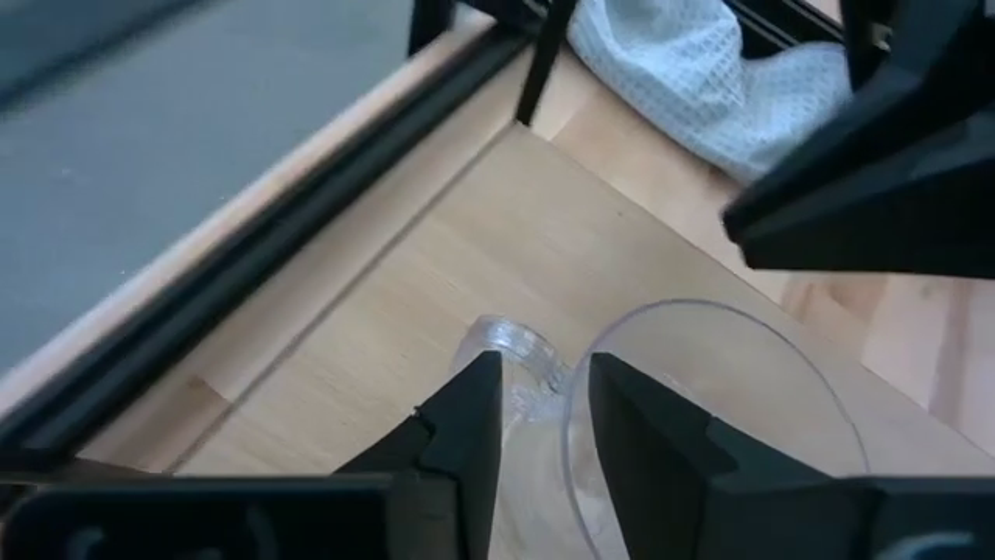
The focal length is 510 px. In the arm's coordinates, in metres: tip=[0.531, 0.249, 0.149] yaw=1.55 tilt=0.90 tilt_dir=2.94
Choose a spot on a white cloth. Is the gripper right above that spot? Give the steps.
White cloth: pixel (737, 108)
Going straight down, the gripper lands at: (481, 450)
Error right in the picture ≈ 0.156 m
Error up in the picture ≈ 0.213 m
Picture right, in the arm's axes = (cos(yaw), sin(yaw)) = (cos(1.55), sin(1.55)) = (0.021, 1.000)
Picture up, in the arm's axes = (-sin(yaw), cos(yaw)) = (-1.000, 0.021)
Move = error right × picture right + error up × picture up = 0.156 × (0.021, 1.000) + 0.213 × (-1.000, 0.021) = (-0.210, 0.160) m
Target = tip + move = (0.531, 0.249) + (-0.210, 0.160) = (0.321, 0.409) m
Length of the move = √((-0.210)² + 0.160²) = 0.264 m
Lined up (within 0.02 m)? 0.264 ≥ 0.02, so no
